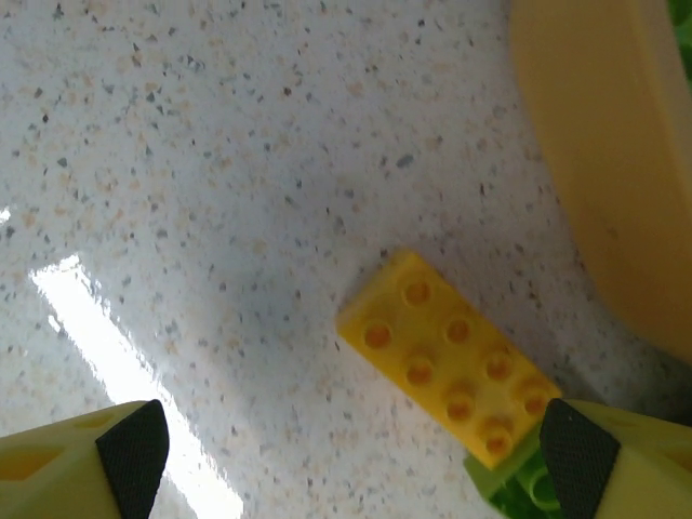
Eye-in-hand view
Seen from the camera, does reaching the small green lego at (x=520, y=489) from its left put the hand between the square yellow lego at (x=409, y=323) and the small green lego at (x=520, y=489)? yes
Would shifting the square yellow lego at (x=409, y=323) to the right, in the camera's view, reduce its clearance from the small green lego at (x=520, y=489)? yes
